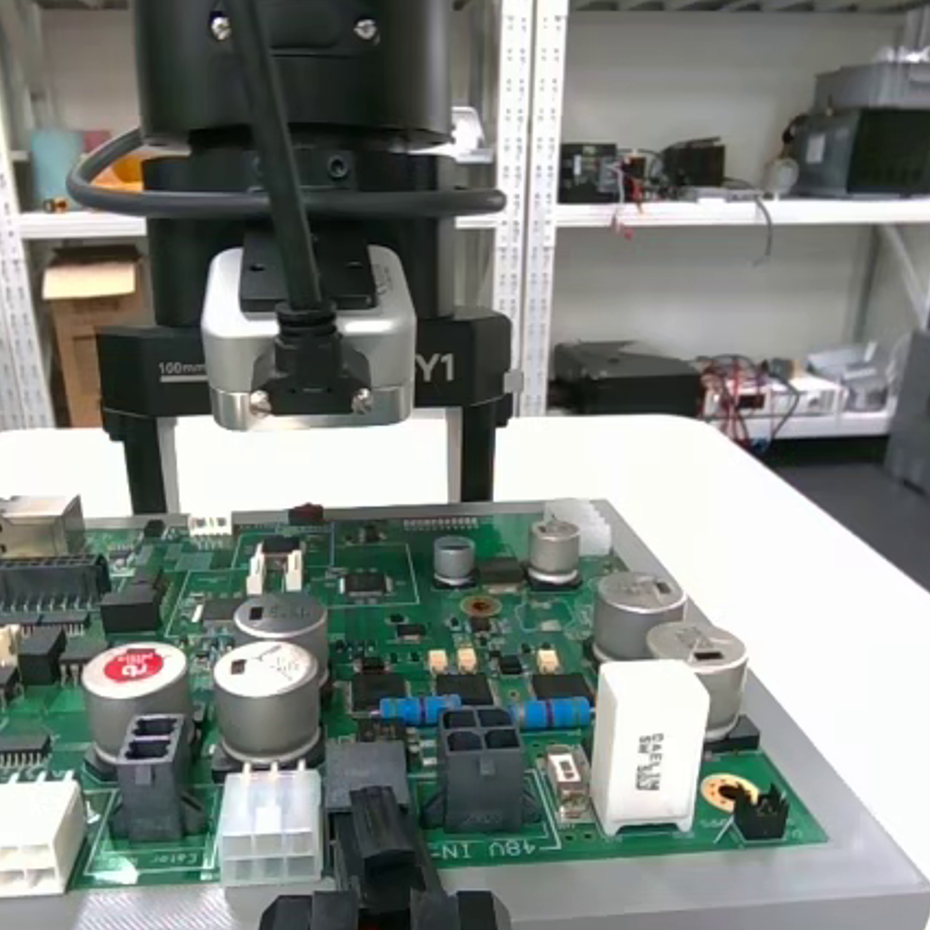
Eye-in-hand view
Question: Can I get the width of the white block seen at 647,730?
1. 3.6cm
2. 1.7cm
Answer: 2. 1.7cm

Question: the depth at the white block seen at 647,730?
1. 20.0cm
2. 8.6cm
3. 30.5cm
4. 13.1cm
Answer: 4. 13.1cm

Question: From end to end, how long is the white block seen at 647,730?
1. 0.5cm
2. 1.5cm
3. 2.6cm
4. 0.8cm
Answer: 3. 2.6cm

